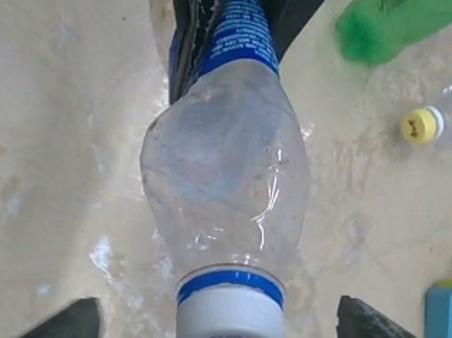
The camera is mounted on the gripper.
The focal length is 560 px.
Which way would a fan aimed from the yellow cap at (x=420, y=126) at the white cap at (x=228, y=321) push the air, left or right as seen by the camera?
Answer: left
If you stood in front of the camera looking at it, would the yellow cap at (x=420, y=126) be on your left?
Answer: yes
